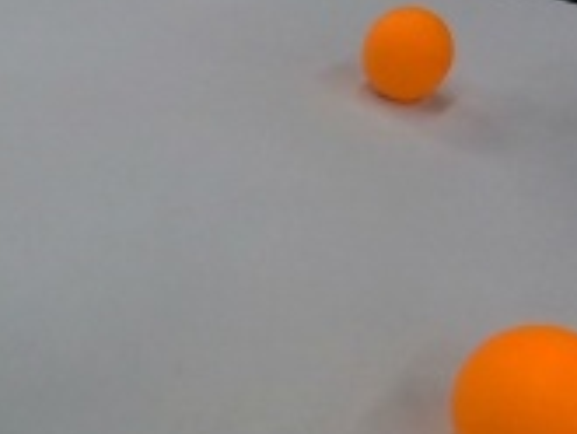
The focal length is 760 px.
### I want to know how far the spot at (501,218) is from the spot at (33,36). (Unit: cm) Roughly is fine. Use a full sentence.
The spot at (501,218) and the spot at (33,36) are 23 centimeters apart.

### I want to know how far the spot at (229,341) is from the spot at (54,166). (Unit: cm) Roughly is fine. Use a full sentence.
The spot at (229,341) and the spot at (54,166) are 11 centimeters apart.

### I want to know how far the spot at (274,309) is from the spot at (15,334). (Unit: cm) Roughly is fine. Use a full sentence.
The spot at (274,309) and the spot at (15,334) are 8 centimeters apart.

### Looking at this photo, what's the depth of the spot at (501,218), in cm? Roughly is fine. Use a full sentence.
The spot at (501,218) appears at a camera distance of 29 centimeters.

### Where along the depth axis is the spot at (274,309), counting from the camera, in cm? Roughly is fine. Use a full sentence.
Measured from the camera, the spot at (274,309) is 23 centimeters away.

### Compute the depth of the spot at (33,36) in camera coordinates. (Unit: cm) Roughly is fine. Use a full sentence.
Along the camera's viewing axis, the spot at (33,36) is 36 centimeters out.

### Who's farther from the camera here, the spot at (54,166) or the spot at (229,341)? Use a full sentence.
Of the spot at (54,166) and the spot at (229,341), the one with the larger depth is the spot at (54,166).

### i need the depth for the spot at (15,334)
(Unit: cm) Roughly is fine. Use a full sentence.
The spot at (15,334) has a depth from the camera of 20 centimeters.

